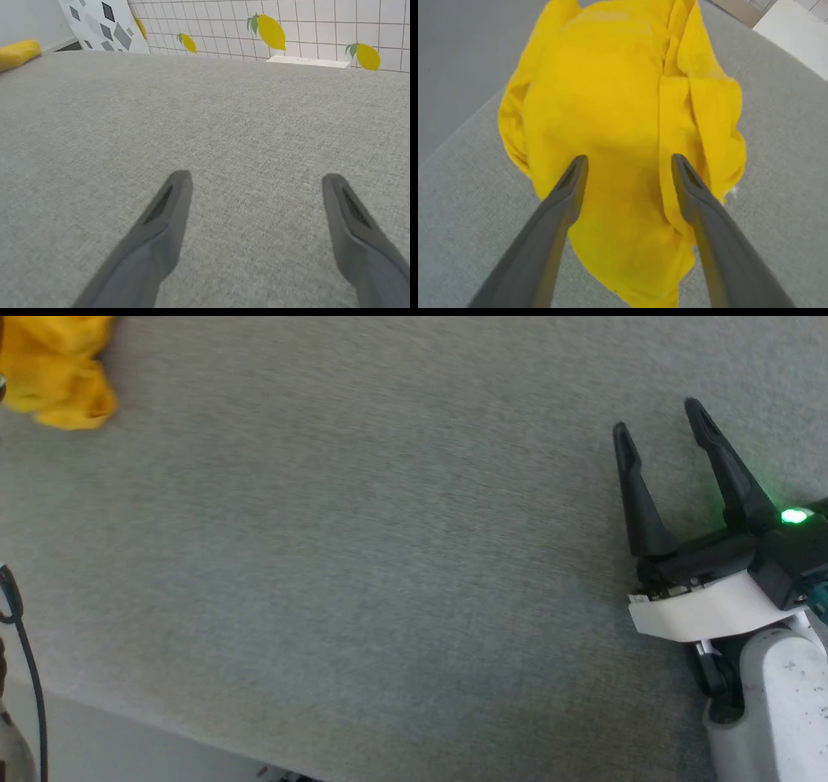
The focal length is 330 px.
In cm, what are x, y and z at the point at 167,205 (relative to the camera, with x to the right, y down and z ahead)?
(-1.1, 1.5, 10.1)

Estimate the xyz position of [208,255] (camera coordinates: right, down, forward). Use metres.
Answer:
(0.002, 0.038, 0.124)

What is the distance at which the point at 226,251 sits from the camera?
12.4 centimetres

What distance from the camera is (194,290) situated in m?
0.114

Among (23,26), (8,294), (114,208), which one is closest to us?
(8,294)

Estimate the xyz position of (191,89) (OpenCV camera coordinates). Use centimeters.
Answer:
(-1.0, -5.2, 26.8)

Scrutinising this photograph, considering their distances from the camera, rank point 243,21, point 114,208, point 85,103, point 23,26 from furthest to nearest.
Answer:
point 23,26 > point 243,21 > point 85,103 > point 114,208

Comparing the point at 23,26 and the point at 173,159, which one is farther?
the point at 23,26

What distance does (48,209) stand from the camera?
18.1cm

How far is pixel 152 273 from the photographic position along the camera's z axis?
86mm

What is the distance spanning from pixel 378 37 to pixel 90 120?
0.647m

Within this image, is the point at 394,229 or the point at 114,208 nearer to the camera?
the point at 394,229

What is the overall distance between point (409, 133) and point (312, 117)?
5.2 cm

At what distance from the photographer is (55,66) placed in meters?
0.449

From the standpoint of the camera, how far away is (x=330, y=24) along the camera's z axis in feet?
2.376

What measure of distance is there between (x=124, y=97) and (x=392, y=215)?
23.4 centimetres

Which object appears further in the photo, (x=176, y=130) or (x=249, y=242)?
(x=176, y=130)

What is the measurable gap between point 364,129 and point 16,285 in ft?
0.567

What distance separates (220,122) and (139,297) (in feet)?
0.457

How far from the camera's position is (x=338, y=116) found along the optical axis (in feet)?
0.580

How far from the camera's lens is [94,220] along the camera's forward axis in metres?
0.163

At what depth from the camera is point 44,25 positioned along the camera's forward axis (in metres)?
1.889

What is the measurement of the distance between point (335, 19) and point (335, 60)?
99 millimetres
